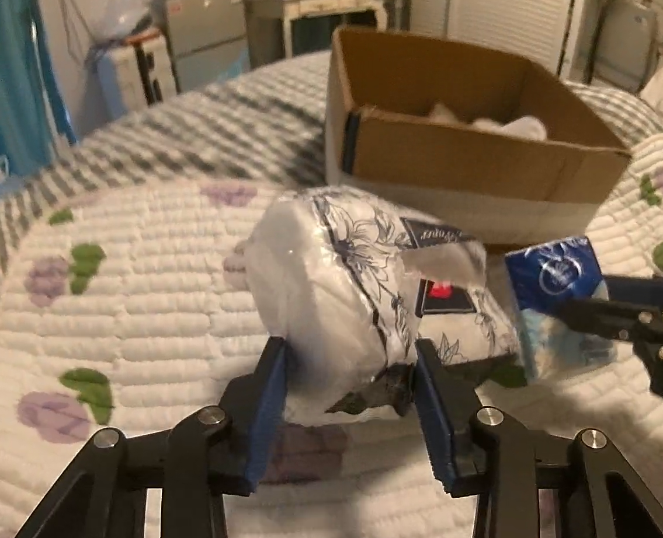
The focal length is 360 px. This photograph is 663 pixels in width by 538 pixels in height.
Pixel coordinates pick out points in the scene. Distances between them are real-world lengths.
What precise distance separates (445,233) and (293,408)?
0.307 feet

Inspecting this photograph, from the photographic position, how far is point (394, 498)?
14.2cm

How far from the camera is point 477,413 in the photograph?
0.07 metres

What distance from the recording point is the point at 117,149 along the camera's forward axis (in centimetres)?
29.9

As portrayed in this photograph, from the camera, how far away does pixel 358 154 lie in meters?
0.18

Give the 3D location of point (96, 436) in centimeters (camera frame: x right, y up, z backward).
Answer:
(-5.5, -3.9, -6.4)

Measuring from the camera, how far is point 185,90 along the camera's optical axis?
1.41 metres

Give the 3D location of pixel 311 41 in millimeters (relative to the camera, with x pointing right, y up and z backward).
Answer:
(-146, 1450, -1967)

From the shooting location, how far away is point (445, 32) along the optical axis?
1.97 meters

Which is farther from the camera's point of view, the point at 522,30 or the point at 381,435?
the point at 522,30

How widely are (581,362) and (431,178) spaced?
128 millimetres

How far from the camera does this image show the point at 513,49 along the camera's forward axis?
5.578 ft

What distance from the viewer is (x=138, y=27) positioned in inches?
43.61

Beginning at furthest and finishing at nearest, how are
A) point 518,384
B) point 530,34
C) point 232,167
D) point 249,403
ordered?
point 530,34 > point 232,167 > point 518,384 > point 249,403

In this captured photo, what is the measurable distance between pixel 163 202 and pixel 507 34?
7.562ft

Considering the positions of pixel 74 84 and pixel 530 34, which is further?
pixel 530 34

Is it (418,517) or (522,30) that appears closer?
(418,517)

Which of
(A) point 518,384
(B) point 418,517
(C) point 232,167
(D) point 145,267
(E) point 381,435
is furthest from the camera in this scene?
(C) point 232,167

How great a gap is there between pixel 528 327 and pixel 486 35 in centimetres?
236.7

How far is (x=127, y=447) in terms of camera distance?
6.7 centimetres

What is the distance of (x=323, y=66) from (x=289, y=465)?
20.50 inches

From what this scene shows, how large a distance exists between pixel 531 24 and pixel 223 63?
68.90 inches

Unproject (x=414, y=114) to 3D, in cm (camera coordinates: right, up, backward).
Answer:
(8.5, 16.0, -34.2)
